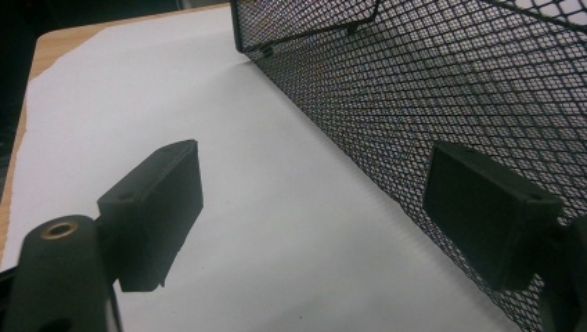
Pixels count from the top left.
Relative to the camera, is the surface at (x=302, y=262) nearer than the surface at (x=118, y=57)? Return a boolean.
True
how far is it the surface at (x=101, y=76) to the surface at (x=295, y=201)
About 23.5 cm
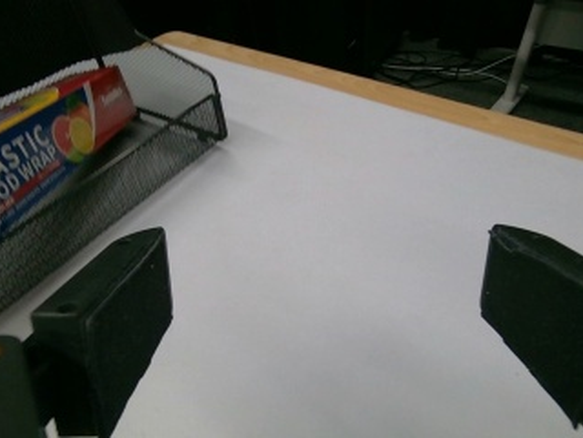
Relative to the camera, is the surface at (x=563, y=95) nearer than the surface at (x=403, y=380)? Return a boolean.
False
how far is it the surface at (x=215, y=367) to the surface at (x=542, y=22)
About 161.9 cm
